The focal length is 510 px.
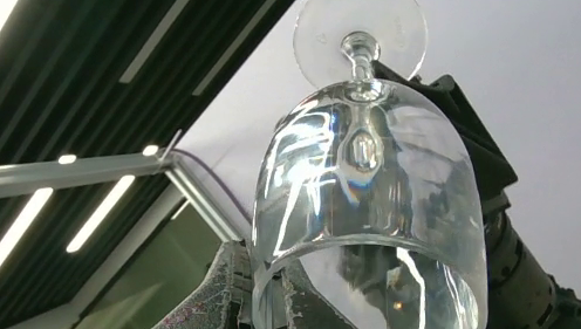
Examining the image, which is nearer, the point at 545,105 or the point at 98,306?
the point at 545,105

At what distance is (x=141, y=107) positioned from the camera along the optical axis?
2980mm

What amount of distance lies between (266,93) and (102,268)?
4036 millimetres

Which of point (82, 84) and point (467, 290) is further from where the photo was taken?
point (82, 84)

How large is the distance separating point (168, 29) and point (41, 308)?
290.2cm

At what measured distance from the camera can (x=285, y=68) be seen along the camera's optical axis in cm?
91.0

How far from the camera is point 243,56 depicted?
127.92 inches

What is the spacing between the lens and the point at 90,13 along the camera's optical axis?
2.19 meters

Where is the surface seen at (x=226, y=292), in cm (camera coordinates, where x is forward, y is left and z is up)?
(10.2, 1.3, -2.6)

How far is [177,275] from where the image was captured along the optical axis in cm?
417.5

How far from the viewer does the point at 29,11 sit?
1.96 meters

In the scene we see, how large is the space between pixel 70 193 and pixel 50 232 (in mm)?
401

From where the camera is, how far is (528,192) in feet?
2.53

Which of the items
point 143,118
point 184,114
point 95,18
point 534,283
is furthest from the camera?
point 184,114

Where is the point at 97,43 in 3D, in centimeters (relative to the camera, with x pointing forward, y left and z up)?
(234.8, 89.9, 56.1)

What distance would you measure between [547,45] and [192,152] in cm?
63.8

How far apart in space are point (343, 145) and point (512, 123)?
70.6 cm

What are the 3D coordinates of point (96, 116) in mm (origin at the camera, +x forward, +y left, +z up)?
(2750, 1063, 262)

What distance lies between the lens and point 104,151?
3040 millimetres

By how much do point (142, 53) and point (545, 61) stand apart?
7.272 ft

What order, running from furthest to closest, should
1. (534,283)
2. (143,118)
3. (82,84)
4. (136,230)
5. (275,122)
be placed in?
(136,230) > (143,118) > (82,84) > (275,122) > (534,283)

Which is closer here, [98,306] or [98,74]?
[98,74]

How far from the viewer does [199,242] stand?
13.362 feet
